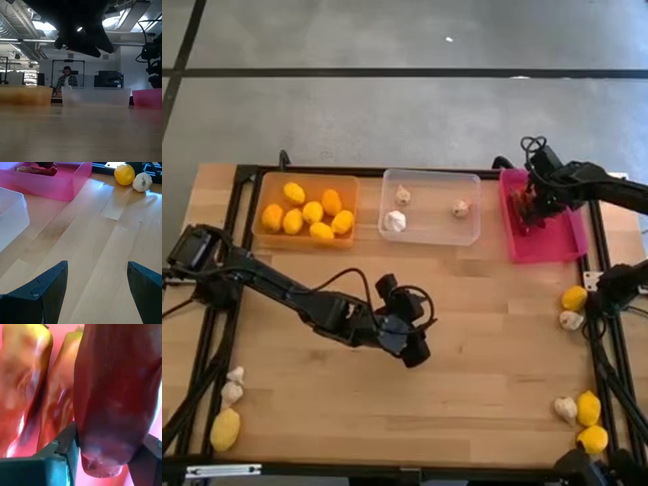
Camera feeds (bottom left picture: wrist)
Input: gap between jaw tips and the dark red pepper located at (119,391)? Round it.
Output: approximately 0.05 meters
